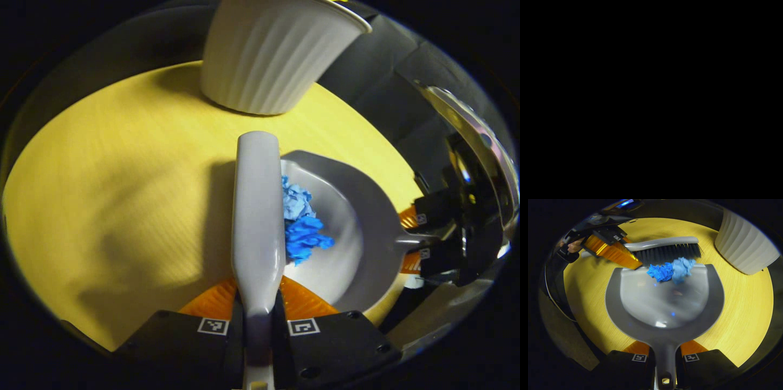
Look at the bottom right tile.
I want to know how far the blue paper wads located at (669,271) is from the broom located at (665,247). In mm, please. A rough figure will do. 60
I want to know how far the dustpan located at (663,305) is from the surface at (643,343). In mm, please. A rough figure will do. 90
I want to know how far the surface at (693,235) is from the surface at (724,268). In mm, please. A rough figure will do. 213
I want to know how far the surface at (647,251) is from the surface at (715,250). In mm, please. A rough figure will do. 247
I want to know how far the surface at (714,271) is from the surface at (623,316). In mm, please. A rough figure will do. 214
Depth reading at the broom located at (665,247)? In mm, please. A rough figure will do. 152
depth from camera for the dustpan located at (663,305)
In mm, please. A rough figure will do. 165
